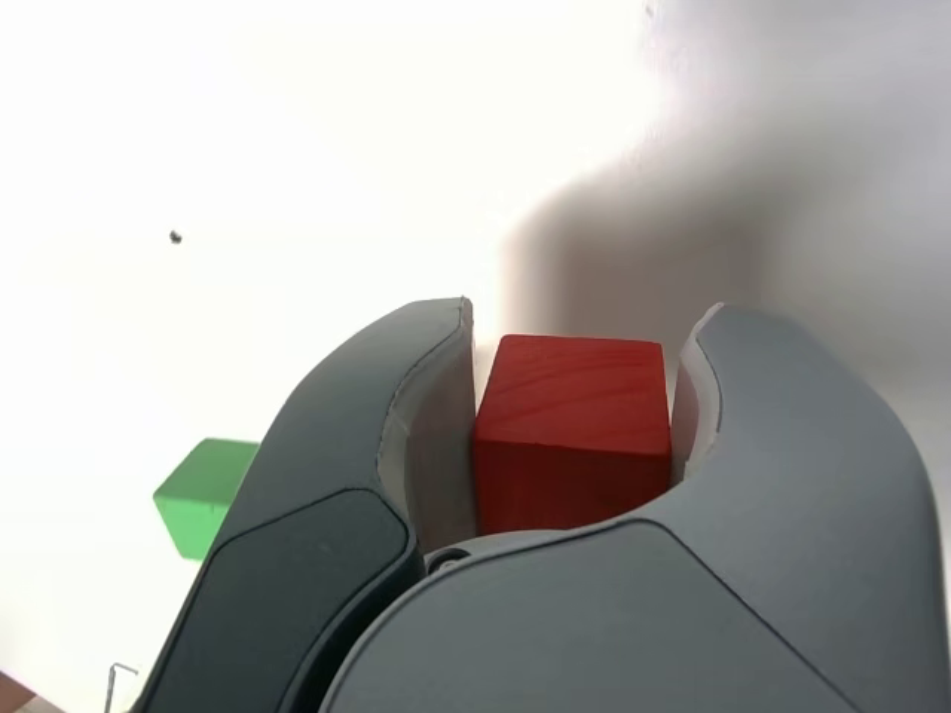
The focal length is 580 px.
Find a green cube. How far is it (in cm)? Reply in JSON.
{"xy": [210, 495], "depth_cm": 24.2}
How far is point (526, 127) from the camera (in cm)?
17.3
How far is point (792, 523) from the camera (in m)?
0.061
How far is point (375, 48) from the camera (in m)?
0.169
